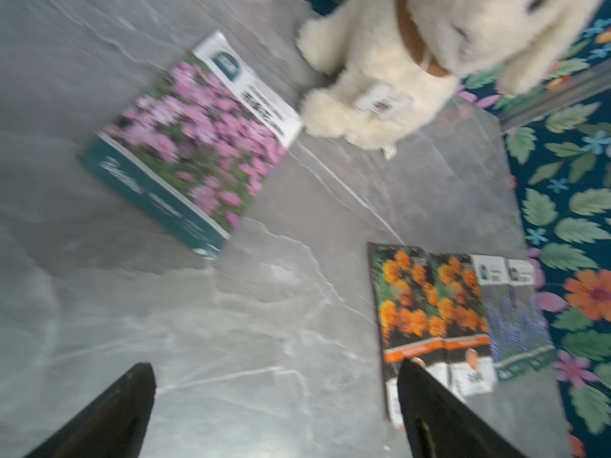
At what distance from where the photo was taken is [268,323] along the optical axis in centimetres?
21.6

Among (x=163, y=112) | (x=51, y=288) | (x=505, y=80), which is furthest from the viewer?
(x=505, y=80)

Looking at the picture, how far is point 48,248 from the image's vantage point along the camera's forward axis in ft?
0.468

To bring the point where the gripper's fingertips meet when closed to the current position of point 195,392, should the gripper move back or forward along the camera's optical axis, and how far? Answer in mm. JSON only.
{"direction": "forward", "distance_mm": 79}

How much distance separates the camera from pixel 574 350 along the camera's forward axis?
544mm

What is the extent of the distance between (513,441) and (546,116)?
582 millimetres

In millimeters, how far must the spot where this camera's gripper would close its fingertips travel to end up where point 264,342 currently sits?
125

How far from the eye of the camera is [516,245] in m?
0.542

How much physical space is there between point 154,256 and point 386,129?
267mm

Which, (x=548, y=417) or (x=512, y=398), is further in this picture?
(x=548, y=417)

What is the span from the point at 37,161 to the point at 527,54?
34.8 cm

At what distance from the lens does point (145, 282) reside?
0.553ft

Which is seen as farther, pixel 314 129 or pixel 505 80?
pixel 314 129

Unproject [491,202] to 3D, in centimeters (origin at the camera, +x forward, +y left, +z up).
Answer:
(52.3, -35.0, 4.7)

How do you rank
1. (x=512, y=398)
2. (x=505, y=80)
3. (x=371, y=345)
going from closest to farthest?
(x=505, y=80)
(x=371, y=345)
(x=512, y=398)

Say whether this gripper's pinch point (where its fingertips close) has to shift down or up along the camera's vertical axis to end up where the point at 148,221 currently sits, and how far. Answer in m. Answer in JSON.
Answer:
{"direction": "up", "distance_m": 0.056}

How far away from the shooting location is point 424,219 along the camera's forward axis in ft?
1.257

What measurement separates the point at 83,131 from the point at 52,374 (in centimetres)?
14.5

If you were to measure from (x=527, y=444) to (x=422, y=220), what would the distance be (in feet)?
1.182

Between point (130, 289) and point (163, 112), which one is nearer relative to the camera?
point (130, 289)

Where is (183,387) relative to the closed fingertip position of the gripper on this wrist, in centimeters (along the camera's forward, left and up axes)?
(7.6, 7.6, -5.2)

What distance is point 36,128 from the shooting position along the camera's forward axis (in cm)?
15.0

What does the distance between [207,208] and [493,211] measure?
537 millimetres

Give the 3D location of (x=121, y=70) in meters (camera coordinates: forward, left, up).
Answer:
(0.186, 0.143, 0.115)

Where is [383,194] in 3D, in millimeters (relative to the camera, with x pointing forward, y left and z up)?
(342, -99, 42)

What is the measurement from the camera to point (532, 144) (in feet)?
1.996

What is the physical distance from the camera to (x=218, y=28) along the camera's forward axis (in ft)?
0.803
